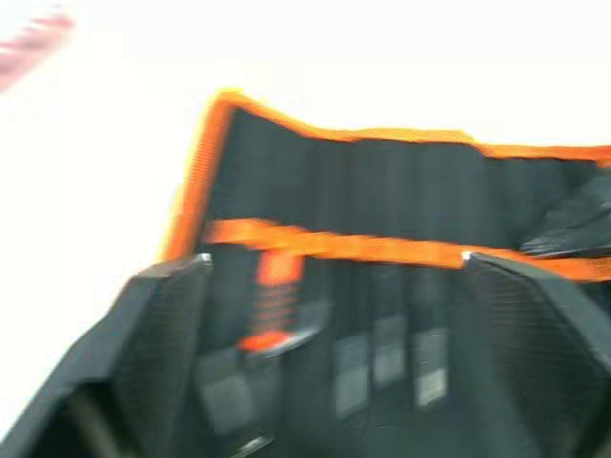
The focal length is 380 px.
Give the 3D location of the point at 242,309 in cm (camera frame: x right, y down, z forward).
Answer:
(-2.5, 3.2, 14.7)

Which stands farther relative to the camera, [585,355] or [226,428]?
[226,428]

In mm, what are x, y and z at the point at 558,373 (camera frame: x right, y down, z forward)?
(45, 26, 66)

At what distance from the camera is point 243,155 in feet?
0.607

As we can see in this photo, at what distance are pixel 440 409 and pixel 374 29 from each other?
0.244 metres

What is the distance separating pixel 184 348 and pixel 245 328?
0.060 m

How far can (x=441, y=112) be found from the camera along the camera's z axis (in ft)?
0.700

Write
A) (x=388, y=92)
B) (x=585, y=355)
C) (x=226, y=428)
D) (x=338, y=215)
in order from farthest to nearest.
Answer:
1. (x=388, y=92)
2. (x=338, y=215)
3. (x=226, y=428)
4. (x=585, y=355)

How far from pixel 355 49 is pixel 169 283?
0.746 feet

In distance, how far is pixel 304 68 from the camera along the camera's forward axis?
24.0cm

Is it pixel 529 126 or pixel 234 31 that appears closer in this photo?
pixel 529 126

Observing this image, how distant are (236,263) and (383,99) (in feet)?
0.440

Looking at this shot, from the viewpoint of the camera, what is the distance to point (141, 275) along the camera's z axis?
0.248ft

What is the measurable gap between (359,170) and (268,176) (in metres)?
0.045

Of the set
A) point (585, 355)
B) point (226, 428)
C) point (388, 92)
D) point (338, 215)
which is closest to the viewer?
point (585, 355)

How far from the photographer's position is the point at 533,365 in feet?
0.239

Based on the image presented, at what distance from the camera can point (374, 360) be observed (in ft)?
0.466

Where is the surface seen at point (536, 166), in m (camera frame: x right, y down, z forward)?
(0.115, -0.030, 0.185)

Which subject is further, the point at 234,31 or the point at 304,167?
the point at 234,31

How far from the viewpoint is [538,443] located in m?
0.073

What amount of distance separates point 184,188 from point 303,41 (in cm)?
14.8

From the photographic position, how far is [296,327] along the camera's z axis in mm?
147

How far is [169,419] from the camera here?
76mm
